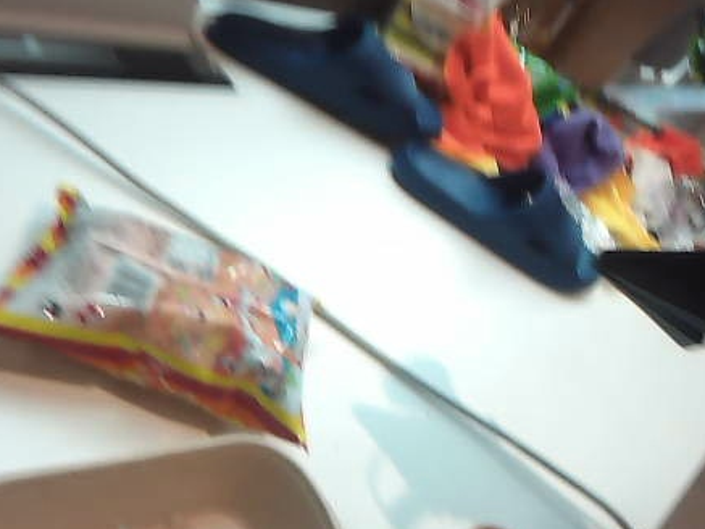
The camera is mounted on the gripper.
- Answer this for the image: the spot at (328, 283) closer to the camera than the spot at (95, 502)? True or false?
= false
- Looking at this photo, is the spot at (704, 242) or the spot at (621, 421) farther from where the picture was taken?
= spot at (704, 242)
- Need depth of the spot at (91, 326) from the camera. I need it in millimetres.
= 382
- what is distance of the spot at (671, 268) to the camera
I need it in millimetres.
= 406
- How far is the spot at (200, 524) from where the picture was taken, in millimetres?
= 383
